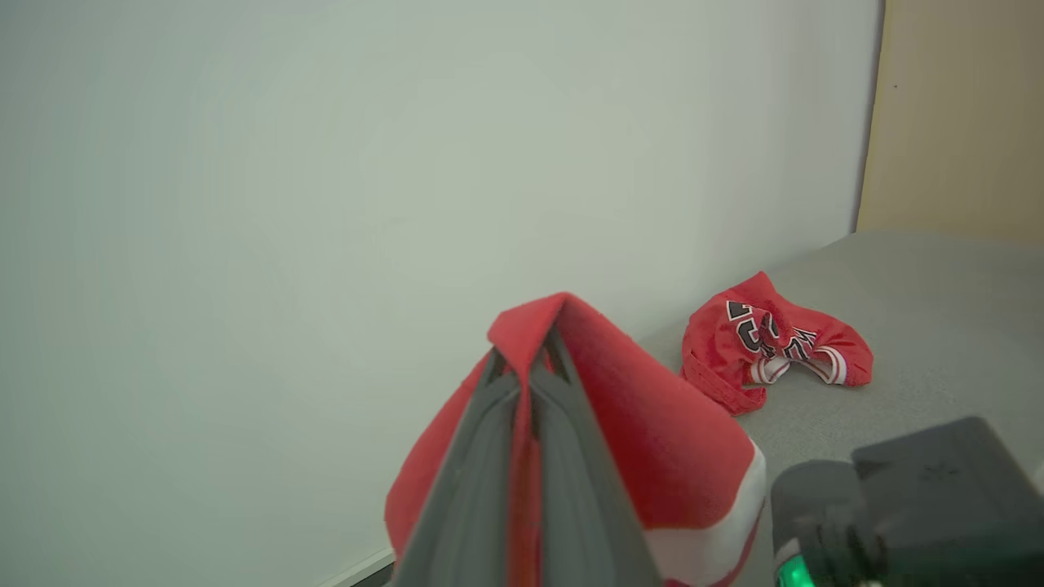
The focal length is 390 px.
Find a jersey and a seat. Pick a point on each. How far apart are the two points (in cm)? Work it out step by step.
Jersey: pixel (771, 350), depth ≈ 49.9 cm
Seat: pixel (938, 325), depth ≈ 57.2 cm
Gap in the image plane ≈ 31.7 cm
Depth gap = 57.2 - 49.9 = 7.3 cm
Straight-line distance = √(gap in the image plane² + depth gap²) = √(31.7² + 7.3²) = 32.5 cm
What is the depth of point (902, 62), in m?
1.03
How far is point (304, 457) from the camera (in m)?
0.56
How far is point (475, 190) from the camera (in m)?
0.60
